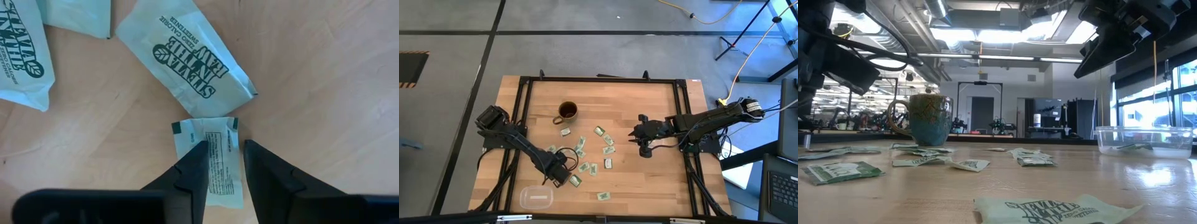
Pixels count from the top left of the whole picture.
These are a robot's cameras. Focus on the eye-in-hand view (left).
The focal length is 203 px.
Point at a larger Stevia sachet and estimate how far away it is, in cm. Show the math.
Location: (188, 59)
Opposite edges: (160, 81), (214, 31)
Size in the image = √((214 − 160)² + (81 − 31)²) = 74 px
True size ≈ 3.1 cm
Depth = focal length × true size ÷ size in the image = 203 × 3.1 ÷ 74 = 8.5 cm
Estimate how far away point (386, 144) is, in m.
0.094
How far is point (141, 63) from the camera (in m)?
0.087
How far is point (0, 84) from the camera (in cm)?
9.7
